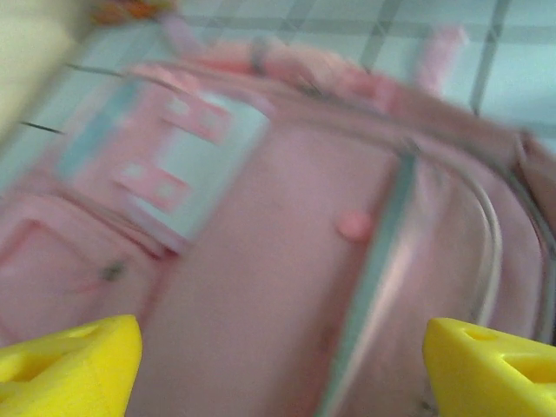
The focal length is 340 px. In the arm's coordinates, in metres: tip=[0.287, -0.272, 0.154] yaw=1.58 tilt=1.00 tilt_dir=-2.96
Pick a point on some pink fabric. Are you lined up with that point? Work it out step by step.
Pink fabric: pixel (278, 261)
Spot straight below the gripper: (322, 362)
Offset right in the picture ≈ -0.021 m
Offset up in the picture ≈ 0.051 m
Picture right, in the arm's axes = (cos(yaw), sin(yaw)) = (cos(1.58), sin(1.58)) = (-0.009, 1.000)
Picture up, in the arm's axes = (-sin(yaw), cos(yaw)) = (-1.000, -0.009)
Move = offset right × picture right + offset up × picture up = -0.021 × (-0.009, 1.000) + 0.051 × (-1.000, -0.009) = (-0.051, -0.021) m
Goal = tip + move = (0.287, -0.272) + (-0.051, -0.021) = (0.236, -0.293) m
Distance to move = √((-0.051)² + (-0.021)²) = 0.055 m
Lined up (within 0.02 m)? 0.055 ≥ 0.02, so no
